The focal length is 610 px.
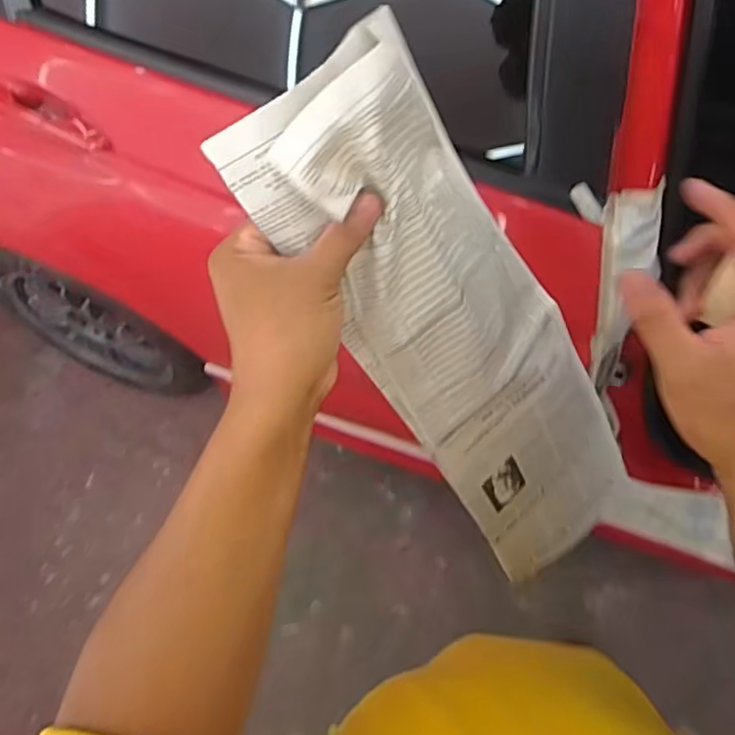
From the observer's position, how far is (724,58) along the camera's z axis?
1.202m

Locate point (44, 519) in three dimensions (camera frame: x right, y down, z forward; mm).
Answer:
(-778, 345, 1626)

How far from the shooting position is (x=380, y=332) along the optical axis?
402 mm

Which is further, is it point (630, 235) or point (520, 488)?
point (630, 235)

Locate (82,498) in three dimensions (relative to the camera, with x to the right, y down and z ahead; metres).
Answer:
(-0.698, 0.301, 1.642)

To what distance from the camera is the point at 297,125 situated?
311mm

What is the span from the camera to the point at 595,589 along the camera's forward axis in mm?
1485

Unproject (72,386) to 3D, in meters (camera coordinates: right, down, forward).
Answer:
(-0.819, 0.031, 1.790)

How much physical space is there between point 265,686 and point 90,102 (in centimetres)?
120.5

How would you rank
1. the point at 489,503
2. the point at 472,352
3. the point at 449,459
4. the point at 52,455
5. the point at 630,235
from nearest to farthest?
the point at 472,352
the point at 449,459
the point at 489,503
the point at 630,235
the point at 52,455

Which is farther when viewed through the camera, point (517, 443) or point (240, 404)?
point (517, 443)

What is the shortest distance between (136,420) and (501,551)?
132.2cm

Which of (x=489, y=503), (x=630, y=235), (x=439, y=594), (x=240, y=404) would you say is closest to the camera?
(x=240, y=404)

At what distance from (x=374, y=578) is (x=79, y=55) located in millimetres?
1223

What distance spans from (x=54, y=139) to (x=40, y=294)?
0.635 m

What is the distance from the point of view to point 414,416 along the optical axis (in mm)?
449

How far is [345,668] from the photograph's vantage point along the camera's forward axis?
58.02 inches

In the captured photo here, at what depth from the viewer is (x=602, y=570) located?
1494 mm

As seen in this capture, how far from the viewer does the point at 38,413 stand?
1.696m

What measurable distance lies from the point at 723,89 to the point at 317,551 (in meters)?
1.398

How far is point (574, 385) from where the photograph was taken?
532 millimetres

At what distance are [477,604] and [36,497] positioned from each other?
3.579ft

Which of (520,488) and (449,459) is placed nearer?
(449,459)
